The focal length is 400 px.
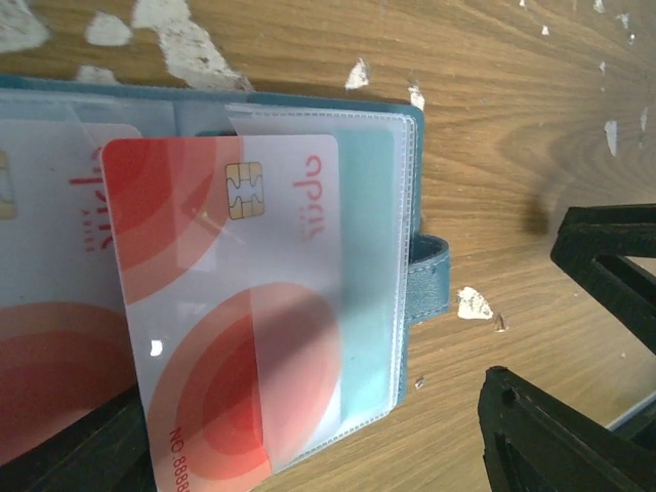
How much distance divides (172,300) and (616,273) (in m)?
0.167

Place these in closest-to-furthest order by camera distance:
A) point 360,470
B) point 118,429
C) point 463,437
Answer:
point 118,429 → point 360,470 → point 463,437

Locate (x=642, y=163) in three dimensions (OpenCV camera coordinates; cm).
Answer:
(17.9, -4.9, 22.6)

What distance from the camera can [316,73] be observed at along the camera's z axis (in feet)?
0.345

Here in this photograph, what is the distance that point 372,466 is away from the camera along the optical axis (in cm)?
15.8

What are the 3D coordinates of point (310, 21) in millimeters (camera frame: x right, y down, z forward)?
(-4, -58, 101)

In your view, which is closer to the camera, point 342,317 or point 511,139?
point 342,317

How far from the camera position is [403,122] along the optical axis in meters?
0.109

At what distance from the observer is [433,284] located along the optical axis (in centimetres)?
13.0

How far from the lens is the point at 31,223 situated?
2.84 inches

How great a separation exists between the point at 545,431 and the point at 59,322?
9.2cm

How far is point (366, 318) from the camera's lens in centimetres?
11.4

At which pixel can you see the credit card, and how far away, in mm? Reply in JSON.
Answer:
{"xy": [236, 309], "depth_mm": 87}

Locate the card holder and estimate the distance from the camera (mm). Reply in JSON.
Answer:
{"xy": [424, 276], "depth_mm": 127}

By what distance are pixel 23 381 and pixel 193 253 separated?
0.135 feet

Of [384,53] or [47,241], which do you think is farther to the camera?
[384,53]

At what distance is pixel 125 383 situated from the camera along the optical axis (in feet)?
0.286

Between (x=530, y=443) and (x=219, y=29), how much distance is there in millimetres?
107

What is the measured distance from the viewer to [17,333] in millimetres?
75
